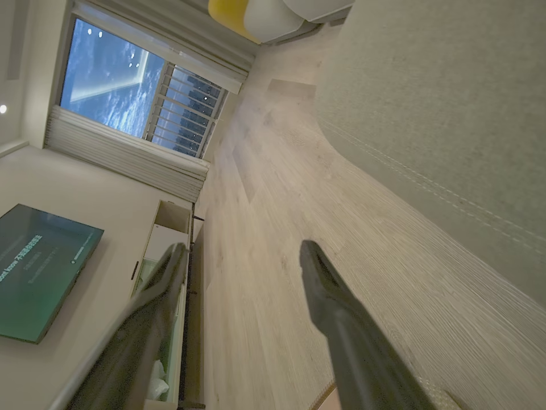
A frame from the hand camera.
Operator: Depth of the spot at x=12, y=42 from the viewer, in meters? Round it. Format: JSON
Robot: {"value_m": 2.60}
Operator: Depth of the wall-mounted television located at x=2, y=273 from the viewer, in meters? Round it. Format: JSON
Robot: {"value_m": 1.50}
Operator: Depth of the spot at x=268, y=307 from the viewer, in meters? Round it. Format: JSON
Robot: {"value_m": 1.09}
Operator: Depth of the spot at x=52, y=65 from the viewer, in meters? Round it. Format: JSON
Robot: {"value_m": 2.91}
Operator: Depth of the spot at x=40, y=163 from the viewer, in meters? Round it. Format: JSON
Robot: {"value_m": 2.91}
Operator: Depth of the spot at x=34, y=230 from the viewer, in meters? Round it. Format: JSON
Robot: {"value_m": 1.90}
